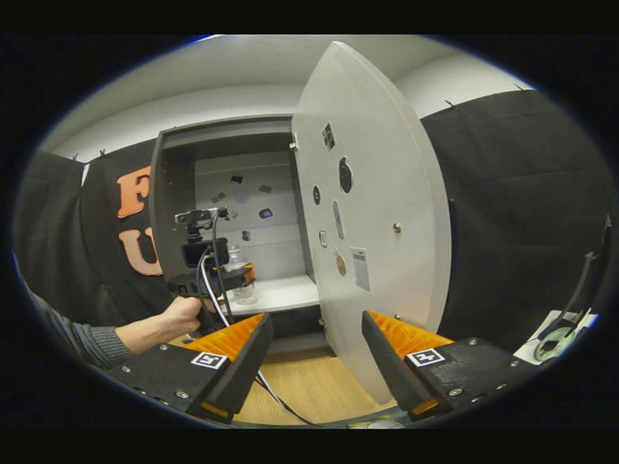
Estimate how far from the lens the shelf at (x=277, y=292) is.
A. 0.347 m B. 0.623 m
B.
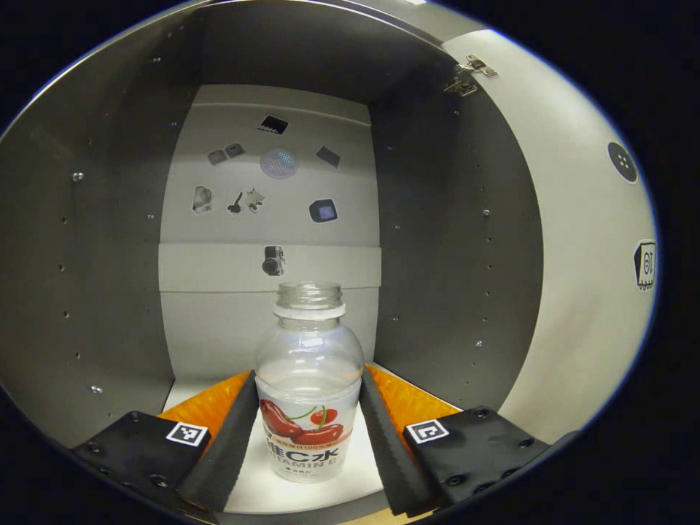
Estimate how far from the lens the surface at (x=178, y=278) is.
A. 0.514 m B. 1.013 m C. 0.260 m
C.
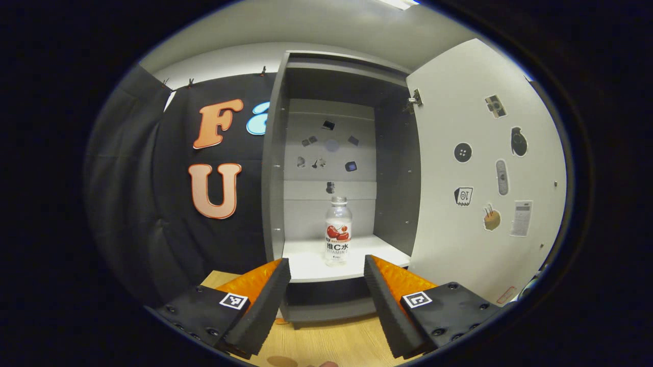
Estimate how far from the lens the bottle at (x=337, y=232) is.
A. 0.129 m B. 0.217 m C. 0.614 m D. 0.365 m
D.
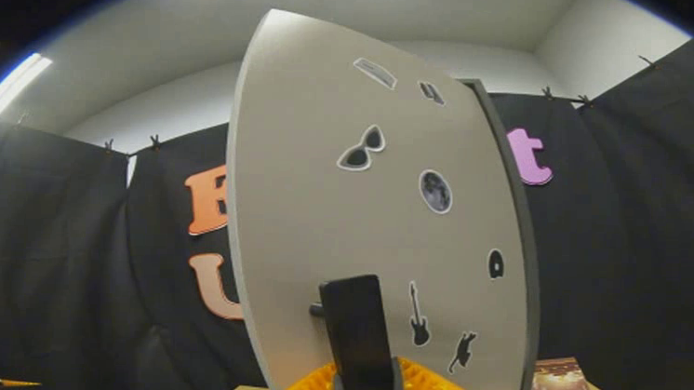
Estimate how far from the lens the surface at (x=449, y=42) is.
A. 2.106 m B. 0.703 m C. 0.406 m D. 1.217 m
A.
